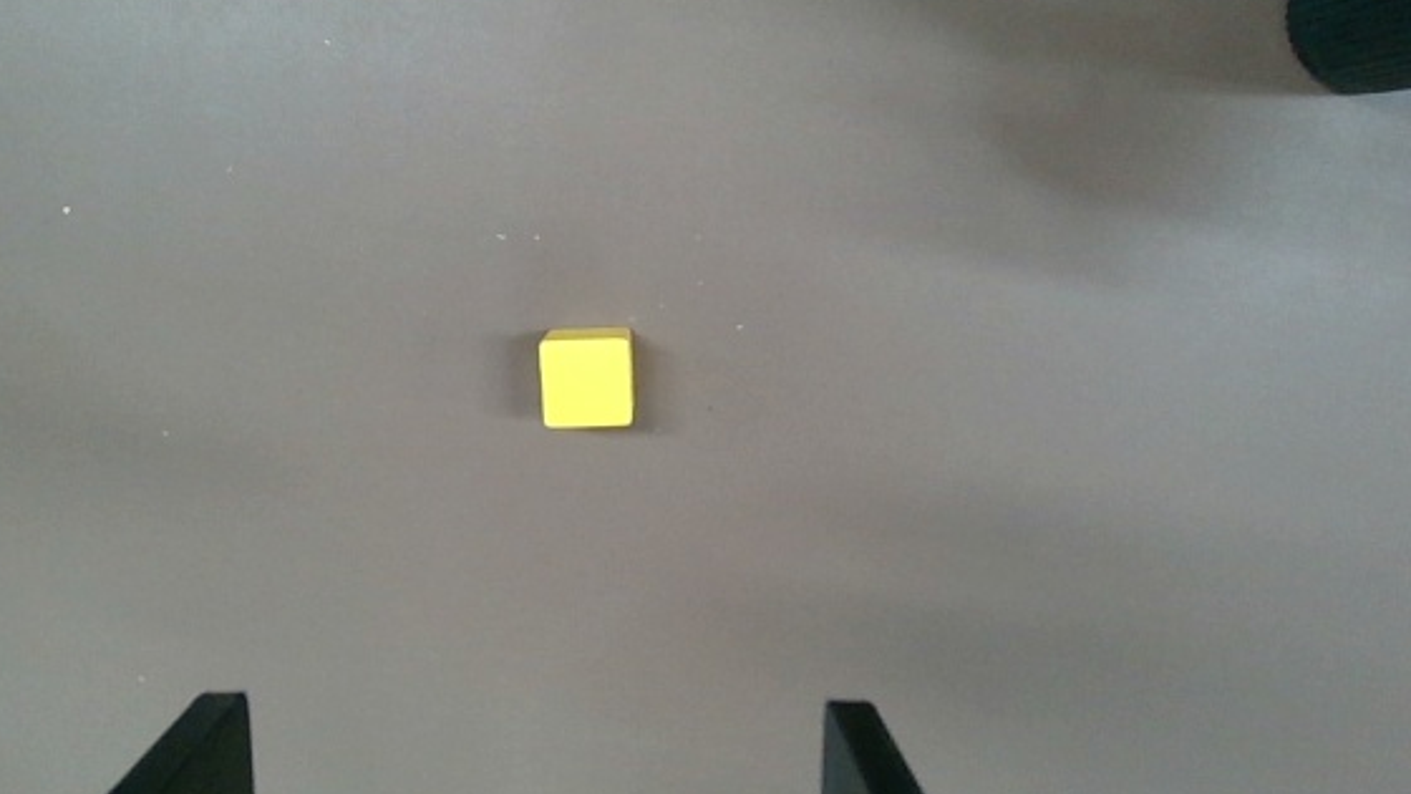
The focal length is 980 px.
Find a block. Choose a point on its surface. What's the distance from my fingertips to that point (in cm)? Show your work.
Where the fingertips would meet: pixel (546, 724), depth ≈ 16.4 cm
Block: pixel (583, 379), depth ≈ 54.3 cm
Forward = object depth − fingertip depth = 54.3 − 16.4 = 37.9 cm
Right of the fingertips ≈ -0.5 cm
Down from the fingertips ≈ -5.4 cm
Total distance = √(forward² + right² + down²) = √(37.9² + (-0.5)² + (-5.4)²) = 38.3 cm
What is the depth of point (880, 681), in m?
0.621
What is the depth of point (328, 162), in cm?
57.8
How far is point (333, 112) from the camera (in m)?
0.572
